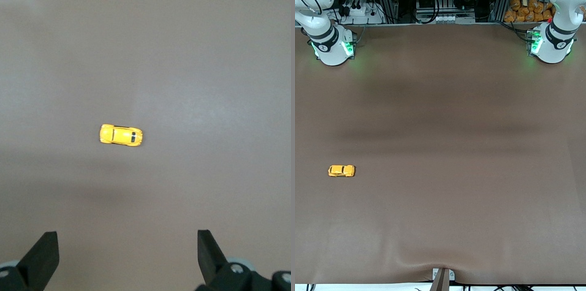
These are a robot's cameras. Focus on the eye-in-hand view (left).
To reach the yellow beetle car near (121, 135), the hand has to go left.
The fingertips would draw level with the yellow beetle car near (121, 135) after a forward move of 413 millimetres.
